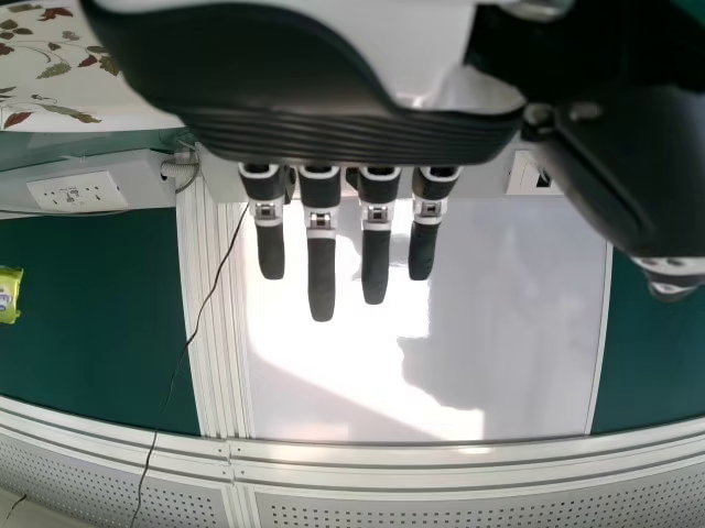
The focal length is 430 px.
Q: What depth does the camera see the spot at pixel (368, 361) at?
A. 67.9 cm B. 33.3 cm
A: A
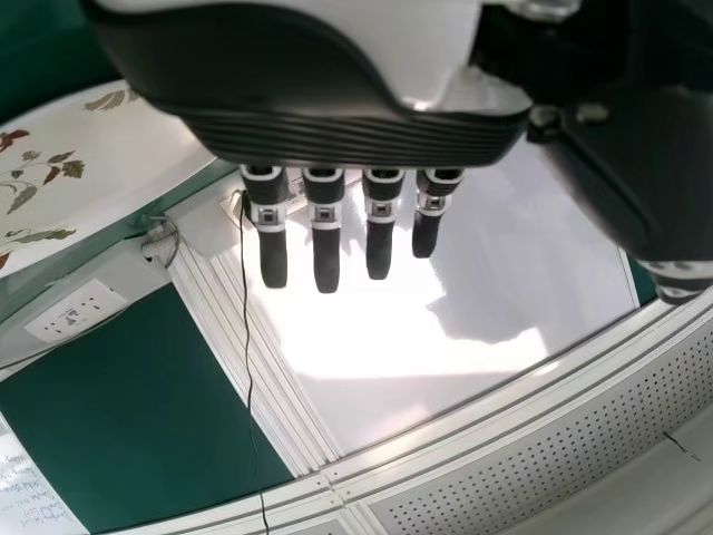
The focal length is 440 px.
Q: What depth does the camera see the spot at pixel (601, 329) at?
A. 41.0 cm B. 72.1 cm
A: B
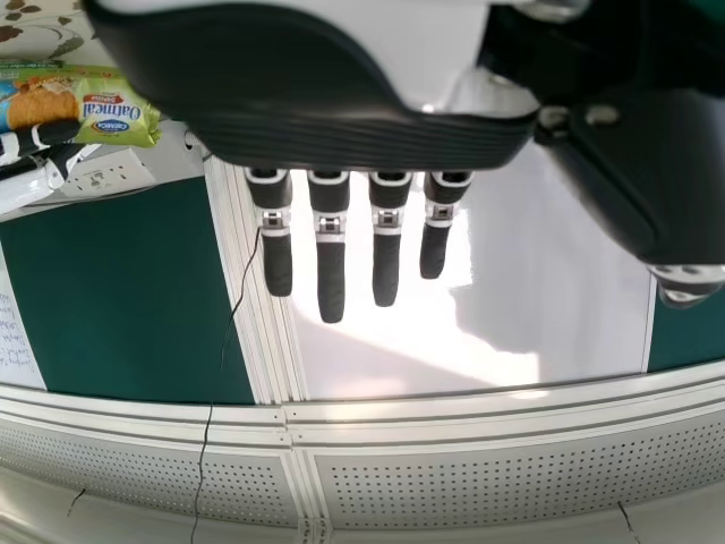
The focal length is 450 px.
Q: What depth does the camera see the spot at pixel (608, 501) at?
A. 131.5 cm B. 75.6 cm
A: B
